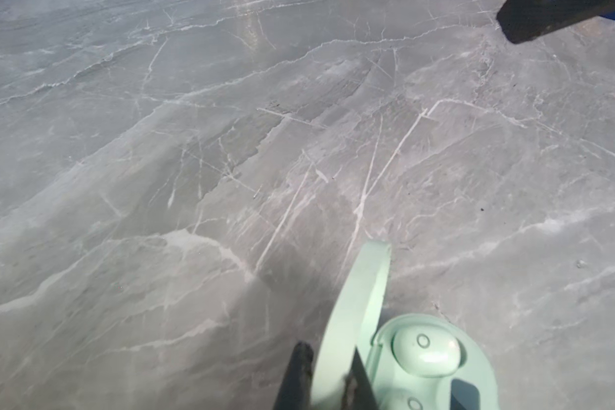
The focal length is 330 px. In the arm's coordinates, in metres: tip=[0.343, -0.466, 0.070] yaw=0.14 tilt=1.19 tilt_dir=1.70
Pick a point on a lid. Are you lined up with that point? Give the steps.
Lid: pixel (355, 314)
Where the gripper would land if lowered vertically: (322, 363)
Error right in the image ≈ 0.008 m
Error up in the image ≈ 0.006 m
Image right, in the arm's axes = (cos(yaw), sin(yaw)) = (cos(0.14), sin(0.14)) = (0.990, 0.140)
Image up, in the arm's axes = (-sin(yaw), cos(yaw)) = (-0.140, 0.990)
Move = error right · image right + error up · image up = 0.008 · (0.990, 0.140) + 0.006 · (-0.140, 0.990) = (0.007, 0.007) m
Goal = tip + move = (0.343, -0.466) + (0.007, 0.007) = (0.350, -0.459) m
Distance to move = √(0.007² + 0.007²) = 0.010 m
Lined up (within 0.02 m)? 0.010 < 0.02, so yes
